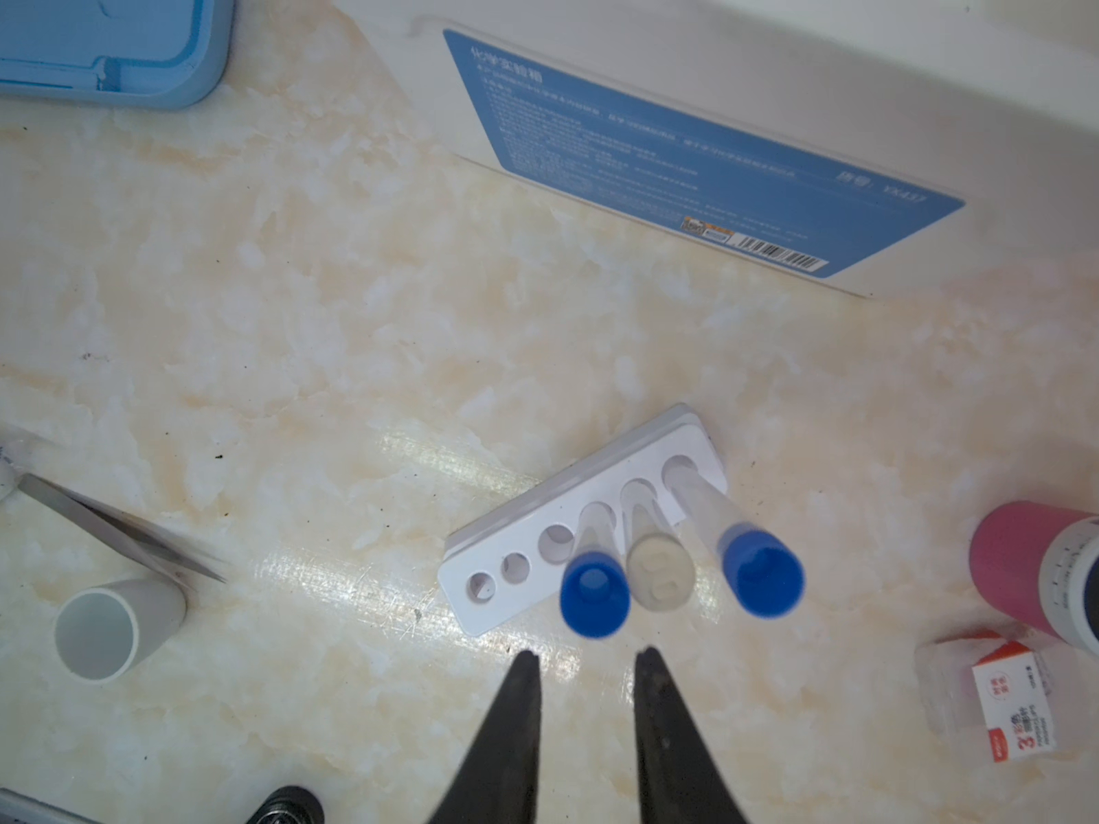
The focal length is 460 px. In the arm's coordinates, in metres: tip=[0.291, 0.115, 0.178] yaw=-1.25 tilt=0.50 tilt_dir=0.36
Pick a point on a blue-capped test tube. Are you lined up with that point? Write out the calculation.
Blue-capped test tube: pixel (595, 590)
Spot straight below the gripper: (585, 516)
Gap right in the image ≈ 0.004 m
Gap up in the image ≈ 0.015 m (measured parallel to the ground, though from here the point appears below the landing spot)
Image right, in the arm's axes = (cos(yaw), sin(yaw)) = (cos(-1.25), sin(-1.25)) = (0.315, -0.949)
Image up, in the arm's axes = (-sin(yaw), cos(yaw)) = (0.949, 0.315)
Move = gap right * image right + gap up * image up = 0.004 * (0.315, -0.949) + 0.015 * (0.949, 0.315) = (0.015, 0.001) m
Goal = tip + move = (0.291, 0.115) + (0.015, 0.001) = (0.306, 0.116) m
Length of the move = sqrt(0.015^2 + 0.001^2) = 0.015 m
Lined up (within 0.02 m)? 0.015 < 0.02, so yes
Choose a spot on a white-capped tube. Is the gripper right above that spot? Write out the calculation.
White-capped tube: pixel (659, 564)
Spot straight below the gripper: (585, 516)
Gap right in the image ≈ 0.019 m
Gap up in the image ≈ 0.018 m (measured parallel to the ground, though from here the point appears below the landing spot)
Image right, in the arm's axes = (cos(yaw), sin(yaw)) = (cos(-1.25), sin(-1.25)) = (0.315, -0.949)
Image up, in the arm's axes = (-sin(yaw), cos(yaw)) = (0.949, 0.315)
Move = gap right * image right + gap up * image up = 0.019 * (0.315, -0.949) + 0.018 * (0.949, 0.315) = (0.023, -0.012) m
Goal = tip + move = (0.291, 0.115) + (0.023, -0.012) = (0.314, 0.103) m
Length of the move = sqrt(0.023^2 + (-0.012)^2) = 0.026 m
Lined up (within 0.02 m)? 0.026 >= 0.02, so no
